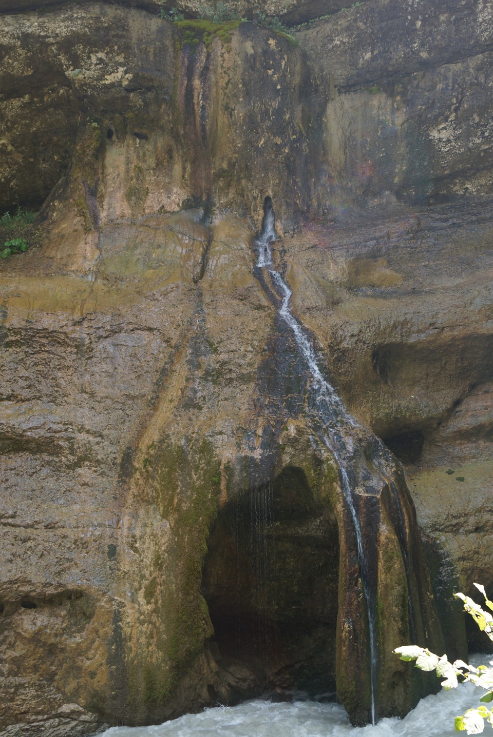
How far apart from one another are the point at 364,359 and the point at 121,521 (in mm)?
3845

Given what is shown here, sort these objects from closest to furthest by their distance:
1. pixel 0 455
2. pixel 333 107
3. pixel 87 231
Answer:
pixel 0 455
pixel 87 231
pixel 333 107

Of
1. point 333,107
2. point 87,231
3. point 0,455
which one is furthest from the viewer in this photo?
point 333,107

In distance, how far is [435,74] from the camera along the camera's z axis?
37.3ft

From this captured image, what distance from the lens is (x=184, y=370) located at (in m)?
8.21

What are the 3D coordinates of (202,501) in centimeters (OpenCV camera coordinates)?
(-49, 146, 725)

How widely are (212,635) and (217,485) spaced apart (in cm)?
163

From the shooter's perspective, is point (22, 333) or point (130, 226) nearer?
point (22, 333)

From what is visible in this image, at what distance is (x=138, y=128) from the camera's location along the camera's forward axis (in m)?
10.6

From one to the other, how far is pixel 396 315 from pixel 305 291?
4.35 feet

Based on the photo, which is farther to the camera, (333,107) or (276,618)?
(333,107)

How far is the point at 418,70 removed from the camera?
1152 cm

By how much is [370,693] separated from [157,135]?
8.55 meters

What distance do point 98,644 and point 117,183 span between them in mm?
6810

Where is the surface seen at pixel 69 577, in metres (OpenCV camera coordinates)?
(-1.90, 2.24, 7.07)

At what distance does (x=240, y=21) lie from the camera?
10.9 meters

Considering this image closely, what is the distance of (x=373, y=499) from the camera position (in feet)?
23.3

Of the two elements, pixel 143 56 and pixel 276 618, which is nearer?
pixel 276 618

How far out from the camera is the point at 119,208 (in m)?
10.2

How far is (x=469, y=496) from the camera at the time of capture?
876 centimetres

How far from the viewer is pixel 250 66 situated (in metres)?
10.8

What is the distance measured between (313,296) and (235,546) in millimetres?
3651

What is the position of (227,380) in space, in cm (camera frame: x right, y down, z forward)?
(-23, 15, 810)
